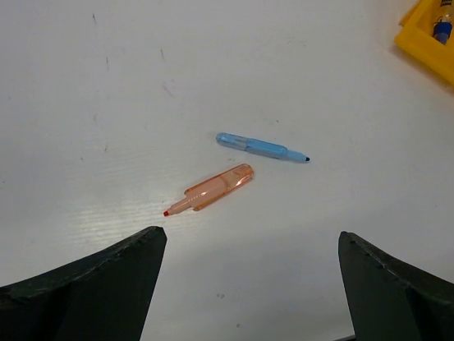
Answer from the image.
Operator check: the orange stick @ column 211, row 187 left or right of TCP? The answer is left.
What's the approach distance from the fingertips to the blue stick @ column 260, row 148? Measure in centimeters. That'd be 20.8 centimeters.
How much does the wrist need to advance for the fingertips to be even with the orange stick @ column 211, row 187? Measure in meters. Still 0.164 meters.
